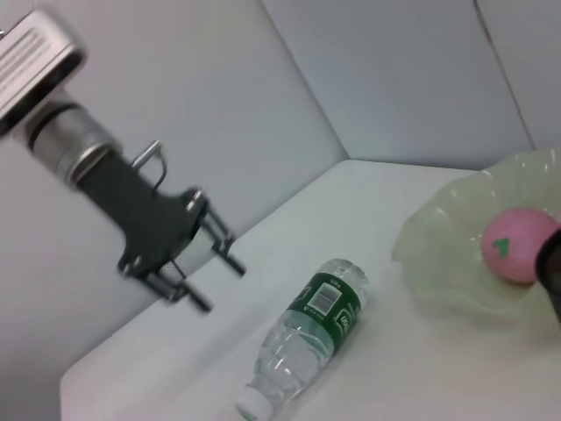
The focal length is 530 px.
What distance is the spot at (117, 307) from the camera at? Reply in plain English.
The spot at (117, 307) lies at roughly 86.8 centimetres from the camera.
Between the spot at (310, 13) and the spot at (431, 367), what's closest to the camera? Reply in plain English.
For the spot at (310, 13) versus the spot at (431, 367), closer to the camera is the spot at (431, 367).
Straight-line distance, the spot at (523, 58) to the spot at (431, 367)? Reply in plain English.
In the real scene, the spot at (523, 58) and the spot at (431, 367) are separated by 31.7 centimetres, point to point.
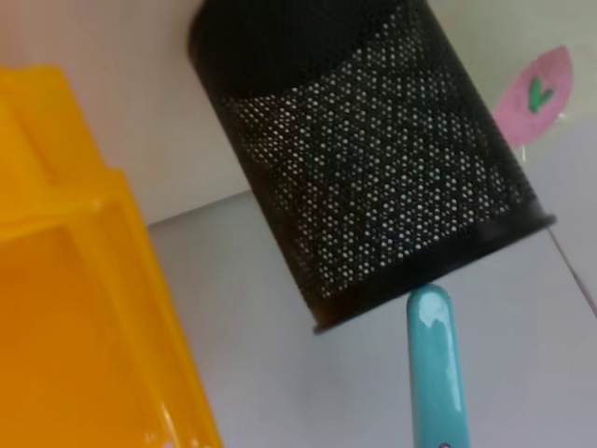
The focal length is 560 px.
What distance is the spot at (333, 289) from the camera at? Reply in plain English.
The spot at (333, 289) lies at roughly 16.3 centimetres from the camera.
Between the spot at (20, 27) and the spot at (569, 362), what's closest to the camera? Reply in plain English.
For the spot at (20, 27) versus the spot at (569, 362), closer to the camera is the spot at (20, 27).
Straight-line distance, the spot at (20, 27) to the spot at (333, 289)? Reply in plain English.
In the real scene, the spot at (20, 27) and the spot at (333, 289) are separated by 11.2 centimetres, point to point.
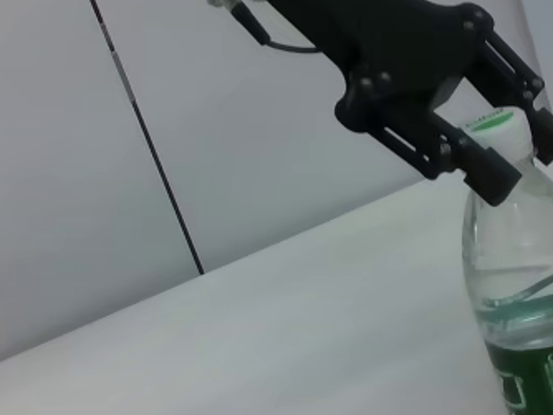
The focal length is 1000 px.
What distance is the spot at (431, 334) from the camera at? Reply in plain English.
The spot at (431, 334) lies at roughly 66.3 centimetres from the camera.
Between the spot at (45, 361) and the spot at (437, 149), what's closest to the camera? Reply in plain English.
For the spot at (45, 361) versus the spot at (437, 149), closer to the camera is the spot at (437, 149).
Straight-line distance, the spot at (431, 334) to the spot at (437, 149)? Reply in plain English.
In the real scene, the spot at (431, 334) and the spot at (437, 149) are separated by 27.4 centimetres, point to point.
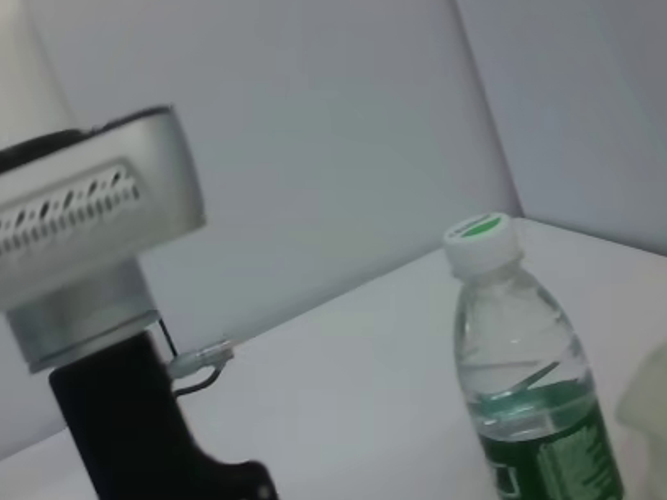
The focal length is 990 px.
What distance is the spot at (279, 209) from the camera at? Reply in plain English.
The spot at (279, 209) lies at roughly 92.2 centimetres from the camera.
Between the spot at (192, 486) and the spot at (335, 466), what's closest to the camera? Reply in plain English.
For the spot at (192, 486) versus the spot at (335, 466), closer to the camera is the spot at (192, 486).
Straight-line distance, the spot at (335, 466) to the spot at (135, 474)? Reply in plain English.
In the real scene, the spot at (335, 466) and the spot at (135, 474) are separated by 27.8 centimetres, point to point.
